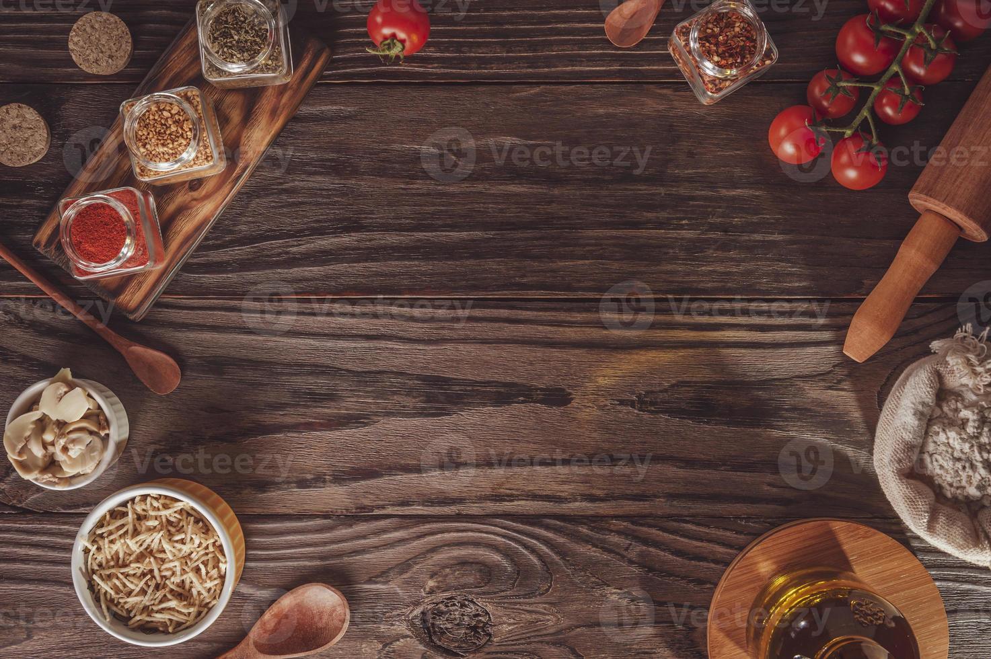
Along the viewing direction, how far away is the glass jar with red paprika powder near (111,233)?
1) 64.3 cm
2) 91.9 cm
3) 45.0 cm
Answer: 3) 45.0 cm
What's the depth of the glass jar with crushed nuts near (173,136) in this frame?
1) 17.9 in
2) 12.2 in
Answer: 1) 17.9 in
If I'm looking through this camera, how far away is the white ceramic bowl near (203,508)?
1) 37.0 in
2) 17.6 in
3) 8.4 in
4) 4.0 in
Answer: 2) 17.6 in
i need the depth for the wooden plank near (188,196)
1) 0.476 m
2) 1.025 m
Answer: 1) 0.476 m
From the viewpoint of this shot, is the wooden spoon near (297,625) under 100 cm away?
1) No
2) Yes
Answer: 2) Yes
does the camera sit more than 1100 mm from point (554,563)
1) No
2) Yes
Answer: 1) No
